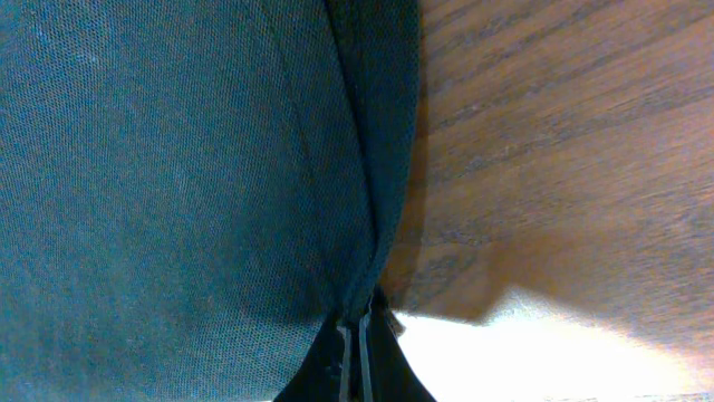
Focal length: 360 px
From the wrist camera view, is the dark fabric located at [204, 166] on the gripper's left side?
Yes.

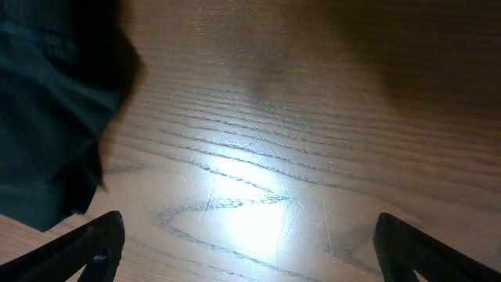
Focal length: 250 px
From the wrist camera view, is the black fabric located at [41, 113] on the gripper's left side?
Yes.

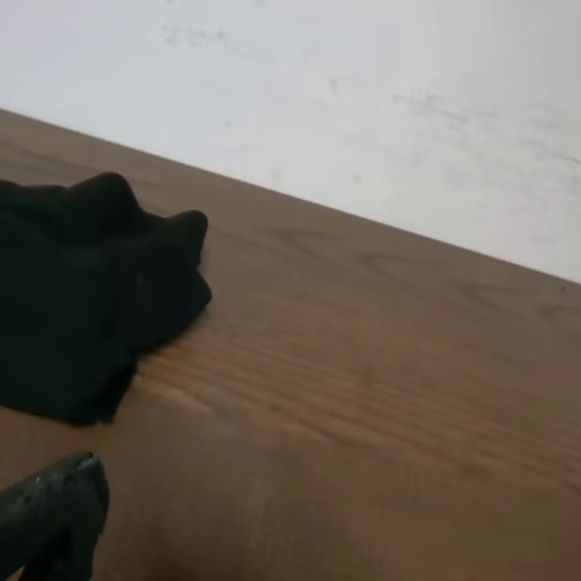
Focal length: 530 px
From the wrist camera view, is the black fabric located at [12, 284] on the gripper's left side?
Yes.

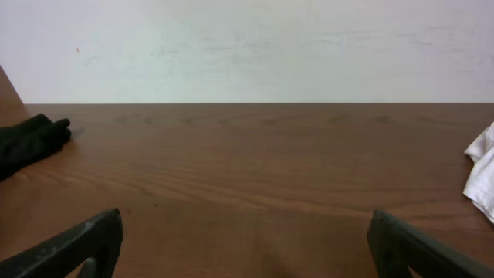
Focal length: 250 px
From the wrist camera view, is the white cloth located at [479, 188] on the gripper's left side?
No.

